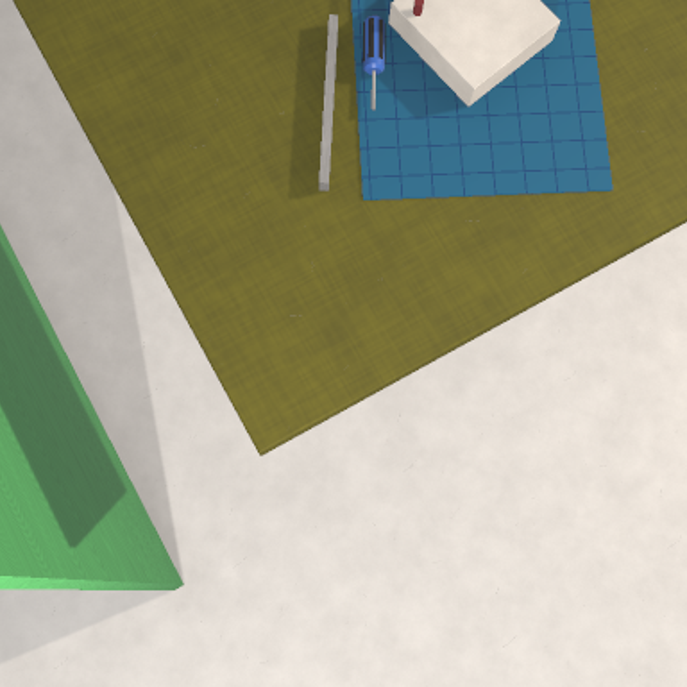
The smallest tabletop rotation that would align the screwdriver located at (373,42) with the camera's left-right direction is 89°.
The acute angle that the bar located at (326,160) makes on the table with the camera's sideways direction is 87°.
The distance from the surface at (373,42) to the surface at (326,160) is 136 millimetres.
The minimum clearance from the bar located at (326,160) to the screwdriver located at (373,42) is 26 millimetres.
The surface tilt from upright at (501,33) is 90°.
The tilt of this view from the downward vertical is 14°.
